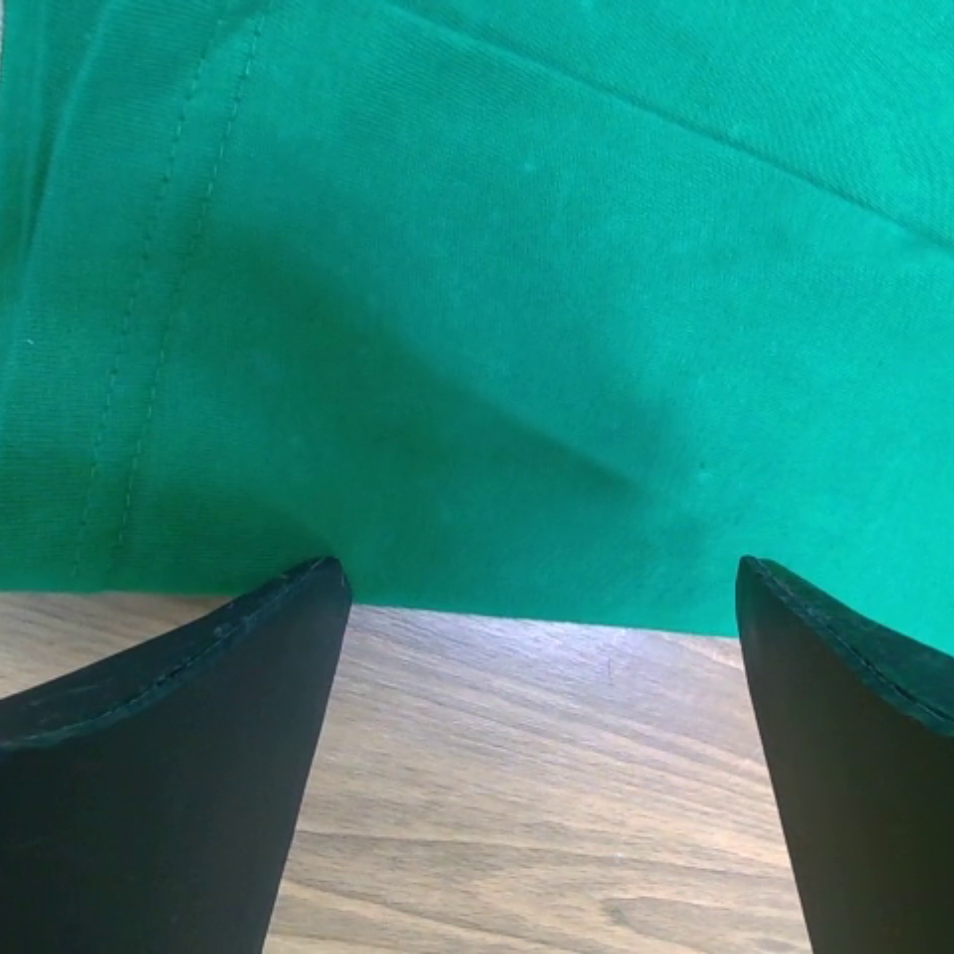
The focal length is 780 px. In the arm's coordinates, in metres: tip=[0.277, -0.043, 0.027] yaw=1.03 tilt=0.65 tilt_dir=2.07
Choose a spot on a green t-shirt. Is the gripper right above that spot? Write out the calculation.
Green t-shirt: at (527, 309)
Going straight down, the gripper lands at: (509, 535)
Error right in the image ≈ 0.004 m
Error up in the image ≈ 0.048 m
Image right, in the arm's axes = (cos(yaw), sin(yaw)) = (cos(1.03), sin(1.03)) = (0.515, 0.857)
Image up, in the arm's axes = (-sin(yaw), cos(yaw)) = (-0.857, 0.515)
Move = error right × image right + error up × image up = 0.004 × (0.515, 0.857) + 0.048 × (-0.857, 0.515) = (-0.039, 0.028) m
Goal = tip + move = (0.277, -0.043) + (-0.039, 0.028) = (0.238, -0.015) m
Distance to move = √((-0.039)² + 0.028²) = 0.048 m
Lined up (within 0.02 m)? 0.048 ≥ 0.02, so no
